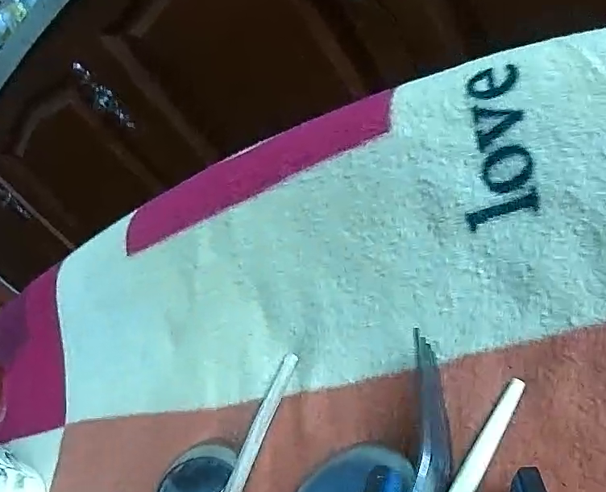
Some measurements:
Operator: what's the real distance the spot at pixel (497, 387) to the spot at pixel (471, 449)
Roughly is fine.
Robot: 21 mm
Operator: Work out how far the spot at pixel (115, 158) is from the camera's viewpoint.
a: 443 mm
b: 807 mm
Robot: b
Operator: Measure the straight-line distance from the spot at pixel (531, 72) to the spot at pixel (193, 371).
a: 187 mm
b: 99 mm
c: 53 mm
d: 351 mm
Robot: a
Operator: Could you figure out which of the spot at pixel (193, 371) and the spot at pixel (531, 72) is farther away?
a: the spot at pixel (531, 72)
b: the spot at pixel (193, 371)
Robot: b
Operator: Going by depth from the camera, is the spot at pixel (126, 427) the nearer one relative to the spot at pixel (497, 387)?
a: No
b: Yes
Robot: a
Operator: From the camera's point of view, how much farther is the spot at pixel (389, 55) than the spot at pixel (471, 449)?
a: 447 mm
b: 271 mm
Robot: a
